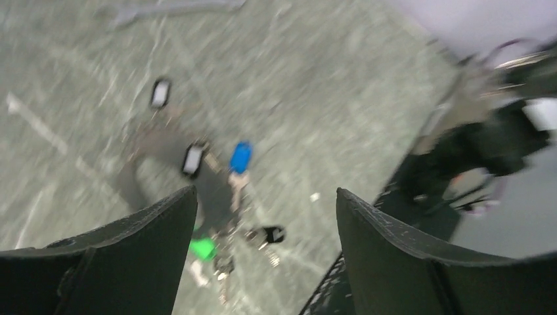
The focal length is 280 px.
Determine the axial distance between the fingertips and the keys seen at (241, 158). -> 15.7 cm.
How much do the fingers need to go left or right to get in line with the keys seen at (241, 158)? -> Left: 4.4 cm.
